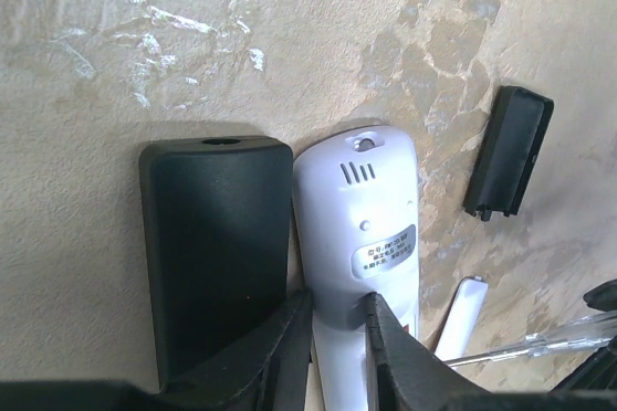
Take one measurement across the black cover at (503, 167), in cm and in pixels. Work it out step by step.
True size ≈ 6.0 cm
Edge pixels: (486, 220), (529, 91)
Size in the image = √((529 - 486)² + (220 - 91)²) = 136 px
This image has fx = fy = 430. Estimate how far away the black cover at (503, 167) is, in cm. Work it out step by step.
Distance from the camera = focal length · true size / size in the image = 430 · 6.0 / 136 = 19.0 cm
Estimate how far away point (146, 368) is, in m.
0.12
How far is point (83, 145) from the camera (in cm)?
9.3
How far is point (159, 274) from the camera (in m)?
0.10
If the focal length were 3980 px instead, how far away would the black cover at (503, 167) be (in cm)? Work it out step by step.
Distance from the camera = focal length · true size / size in the image = 3980 · 6.0 / 136 = 175.6 cm
